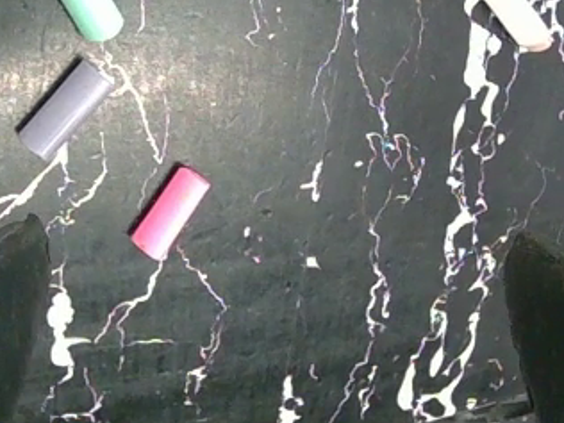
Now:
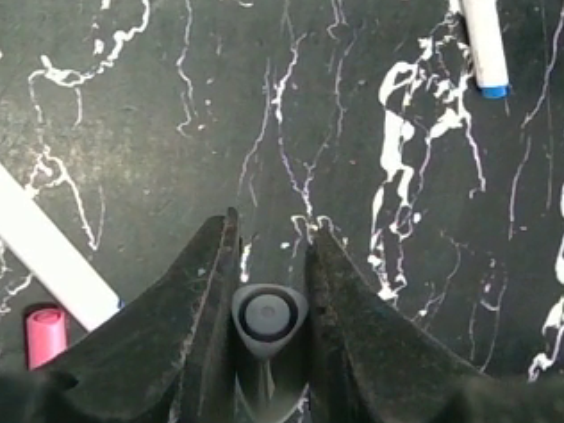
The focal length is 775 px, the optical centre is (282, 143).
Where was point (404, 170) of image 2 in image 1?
[488, 87]
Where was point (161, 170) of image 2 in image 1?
[228, 81]
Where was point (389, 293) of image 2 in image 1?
[468, 218]
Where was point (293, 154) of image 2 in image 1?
[369, 67]
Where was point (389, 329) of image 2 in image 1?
on the gripper
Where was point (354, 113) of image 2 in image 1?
[436, 24]
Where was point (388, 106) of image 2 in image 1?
[473, 17]
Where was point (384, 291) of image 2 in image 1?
[463, 215]
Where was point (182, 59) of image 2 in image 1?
out of view
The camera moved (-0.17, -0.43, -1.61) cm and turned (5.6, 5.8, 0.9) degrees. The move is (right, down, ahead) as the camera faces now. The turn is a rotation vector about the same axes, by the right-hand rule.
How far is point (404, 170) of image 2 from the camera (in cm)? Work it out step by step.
Match in image 1: (488, 87)
Lens distortion: small
With the camera's turn undone = (488, 87) rotated by (-5.6, -5.8, -0.9) degrees = (405, 161)
Parallax in y = 161 - 170 = -9 px, too small to triangulate
Depth by eye ≈ 33.9 cm
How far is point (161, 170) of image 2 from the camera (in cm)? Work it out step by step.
Match in image 1: (228, 81)
Lens distortion: small
With the camera's turn undone = (228, 81) rotated by (-5.6, -5.8, -0.9) degrees = (148, 158)
Parallax in x = 148 - 161 = -13 px
Pixels from centre = 148 - 282 = -134 px
Depth = (focal length × move right - pixels from centre × move ahead) / parallax = (775 × (-0.17) - (-134) × (-1.61)) / (-13) = (-131.75 - 215.74) / (-13) = -347.49 / (-13) = 26.7 cm
